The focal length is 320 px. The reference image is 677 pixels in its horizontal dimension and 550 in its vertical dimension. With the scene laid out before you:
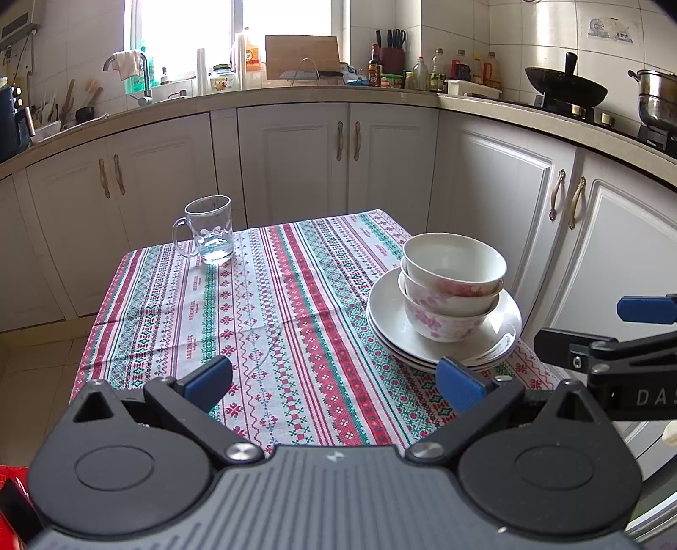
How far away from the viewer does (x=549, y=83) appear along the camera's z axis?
669mm

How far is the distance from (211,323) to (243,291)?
0.250ft

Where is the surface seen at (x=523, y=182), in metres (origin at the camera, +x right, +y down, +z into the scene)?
(0.549, -0.299, 0.769)

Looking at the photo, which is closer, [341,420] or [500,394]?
[500,394]

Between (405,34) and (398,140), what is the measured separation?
70.0 centimetres

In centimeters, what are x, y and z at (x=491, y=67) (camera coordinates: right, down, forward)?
(76.6, -106.8, 113.6)

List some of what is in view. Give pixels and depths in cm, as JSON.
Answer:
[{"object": "patterned tablecloth", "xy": [271, 305], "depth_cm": 42.2}]

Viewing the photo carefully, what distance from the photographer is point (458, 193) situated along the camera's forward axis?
1.09 m

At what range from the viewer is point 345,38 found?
1236 mm

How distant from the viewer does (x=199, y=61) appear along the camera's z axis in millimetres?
1027

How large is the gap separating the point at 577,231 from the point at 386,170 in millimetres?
736

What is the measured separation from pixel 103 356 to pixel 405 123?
45.71 inches

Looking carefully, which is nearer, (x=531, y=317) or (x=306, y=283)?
(x=306, y=283)

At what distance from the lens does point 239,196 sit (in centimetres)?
103.8

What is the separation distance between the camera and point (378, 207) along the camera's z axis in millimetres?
1229

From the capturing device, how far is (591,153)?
0.53m

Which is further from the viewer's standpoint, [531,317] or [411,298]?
[531,317]

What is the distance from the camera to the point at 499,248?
3.078ft
